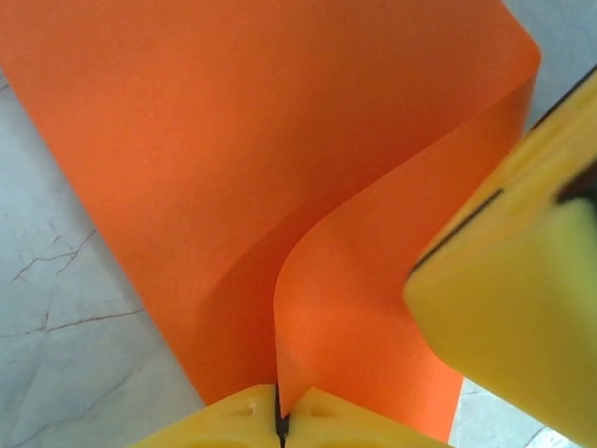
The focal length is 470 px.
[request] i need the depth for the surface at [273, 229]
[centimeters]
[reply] around 9.2 centimeters
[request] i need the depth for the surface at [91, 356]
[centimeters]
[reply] around 8.3 centimeters
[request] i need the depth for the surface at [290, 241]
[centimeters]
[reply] around 9.3 centimeters
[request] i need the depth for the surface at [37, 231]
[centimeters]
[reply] around 8.0 centimeters
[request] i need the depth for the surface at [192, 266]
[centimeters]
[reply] around 8.7 centimeters
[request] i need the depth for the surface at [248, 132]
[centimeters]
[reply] around 9.0 centimeters
